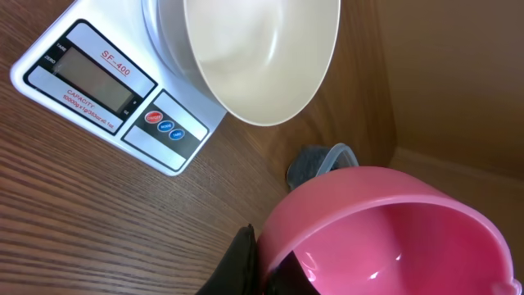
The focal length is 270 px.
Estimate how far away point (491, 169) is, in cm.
74.5
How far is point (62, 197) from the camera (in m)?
0.214
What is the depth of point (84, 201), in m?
0.227
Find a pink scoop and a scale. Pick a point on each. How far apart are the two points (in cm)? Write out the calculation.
Pink scoop: pixel (382, 238), depth: about 10.5 cm
Scale: pixel (95, 70), depth: about 18.8 cm
Offset across the image: about 19.1 cm
Depth offset = 18.8 - 10.5 = 8.3 cm
Straight-line distance = sqrt(offset across the image^2 + depth offset^2) = sqrt(19.1^2 + 8.3^2) = 20.8 cm
